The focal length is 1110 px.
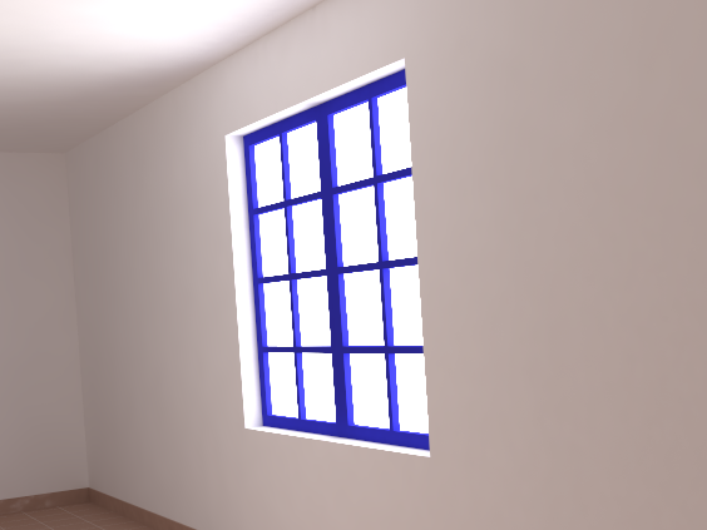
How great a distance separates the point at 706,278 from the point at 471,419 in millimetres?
1180

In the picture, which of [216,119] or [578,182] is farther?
[216,119]

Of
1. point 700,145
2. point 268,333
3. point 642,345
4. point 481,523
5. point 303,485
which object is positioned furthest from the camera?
point 268,333

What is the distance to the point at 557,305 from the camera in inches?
129

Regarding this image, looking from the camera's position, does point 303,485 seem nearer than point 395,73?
No

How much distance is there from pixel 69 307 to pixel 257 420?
307 cm

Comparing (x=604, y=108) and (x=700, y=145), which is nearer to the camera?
(x=700, y=145)

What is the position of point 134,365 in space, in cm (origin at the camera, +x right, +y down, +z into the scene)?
(-135, 62, 698)

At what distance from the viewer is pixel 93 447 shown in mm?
7918

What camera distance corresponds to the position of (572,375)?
3.23 m

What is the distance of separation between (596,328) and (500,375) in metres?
0.50

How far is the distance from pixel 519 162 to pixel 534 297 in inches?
16.6

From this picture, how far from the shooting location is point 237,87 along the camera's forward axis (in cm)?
536

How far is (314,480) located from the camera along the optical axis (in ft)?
15.8

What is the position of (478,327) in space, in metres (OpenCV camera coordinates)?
(0.41, 0.21, 3.66)

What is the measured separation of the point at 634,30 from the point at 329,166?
6.61 feet

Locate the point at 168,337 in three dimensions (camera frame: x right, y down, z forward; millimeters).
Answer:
(-1045, 416, 6398)

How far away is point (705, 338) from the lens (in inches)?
109

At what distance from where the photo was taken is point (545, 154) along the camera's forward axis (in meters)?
3.31

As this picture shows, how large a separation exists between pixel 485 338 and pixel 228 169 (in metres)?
2.27

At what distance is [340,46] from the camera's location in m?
4.43

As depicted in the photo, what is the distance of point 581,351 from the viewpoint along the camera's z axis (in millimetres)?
3195

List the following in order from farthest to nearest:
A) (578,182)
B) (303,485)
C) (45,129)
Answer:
(45,129), (303,485), (578,182)
